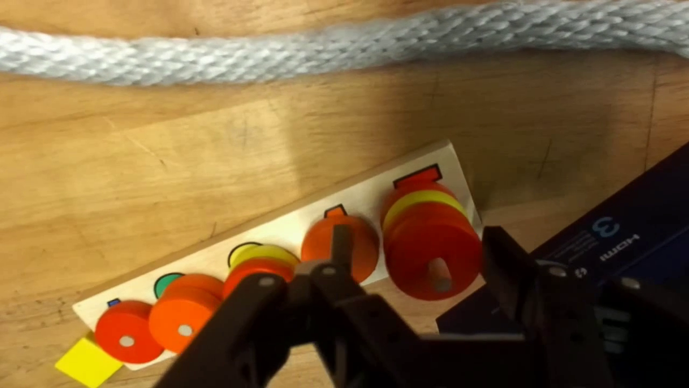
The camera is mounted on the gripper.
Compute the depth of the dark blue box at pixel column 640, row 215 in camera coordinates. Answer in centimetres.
The depth is 18.2 cm.

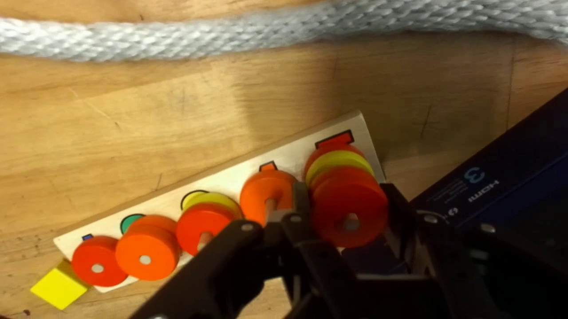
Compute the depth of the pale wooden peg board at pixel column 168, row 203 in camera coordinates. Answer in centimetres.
The depth is 21.1 cm.

